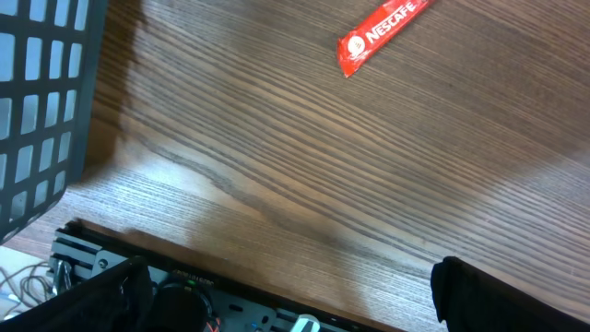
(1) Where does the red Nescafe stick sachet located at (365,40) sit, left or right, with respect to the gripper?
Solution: Right
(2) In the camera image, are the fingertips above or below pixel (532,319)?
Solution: Above
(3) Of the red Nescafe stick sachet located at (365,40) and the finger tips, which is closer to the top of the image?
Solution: The red Nescafe stick sachet located at (365,40)
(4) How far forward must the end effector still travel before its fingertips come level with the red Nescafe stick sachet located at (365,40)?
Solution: 0.219 m
